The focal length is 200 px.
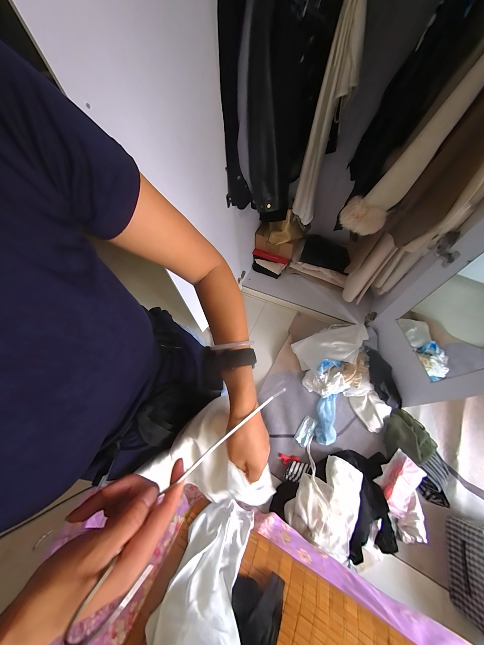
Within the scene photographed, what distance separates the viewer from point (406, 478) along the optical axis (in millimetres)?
922

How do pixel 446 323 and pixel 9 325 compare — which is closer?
pixel 9 325

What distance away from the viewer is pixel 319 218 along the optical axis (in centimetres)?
139.7

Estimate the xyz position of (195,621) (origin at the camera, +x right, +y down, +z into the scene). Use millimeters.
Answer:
(-114, 729, 497)

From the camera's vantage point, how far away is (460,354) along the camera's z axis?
121.6 centimetres

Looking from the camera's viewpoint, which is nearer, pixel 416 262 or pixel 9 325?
pixel 9 325

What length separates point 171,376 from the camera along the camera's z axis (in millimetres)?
329

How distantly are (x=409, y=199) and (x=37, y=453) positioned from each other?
100.0cm

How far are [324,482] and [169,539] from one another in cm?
68.8

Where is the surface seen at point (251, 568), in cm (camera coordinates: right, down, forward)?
(2.9, 71.5, 59.1)

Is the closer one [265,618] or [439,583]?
[265,618]

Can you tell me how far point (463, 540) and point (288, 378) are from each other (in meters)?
0.94

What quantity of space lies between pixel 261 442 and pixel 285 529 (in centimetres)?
87.1

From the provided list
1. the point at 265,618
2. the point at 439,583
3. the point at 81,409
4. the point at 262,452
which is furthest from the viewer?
the point at 439,583

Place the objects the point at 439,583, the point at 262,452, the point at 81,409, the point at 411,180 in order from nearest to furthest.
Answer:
the point at 81,409
the point at 262,452
the point at 411,180
the point at 439,583

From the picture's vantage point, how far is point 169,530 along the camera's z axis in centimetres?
63.3

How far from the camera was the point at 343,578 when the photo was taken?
67.7 centimetres

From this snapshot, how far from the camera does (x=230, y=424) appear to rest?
0.836 feet

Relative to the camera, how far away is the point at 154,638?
522 mm

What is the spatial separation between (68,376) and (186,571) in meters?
0.78

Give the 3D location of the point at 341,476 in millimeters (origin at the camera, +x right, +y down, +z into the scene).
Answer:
(469, 725, 960)

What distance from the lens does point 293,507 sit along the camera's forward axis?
94.9cm

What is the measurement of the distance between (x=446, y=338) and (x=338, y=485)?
3.598 ft
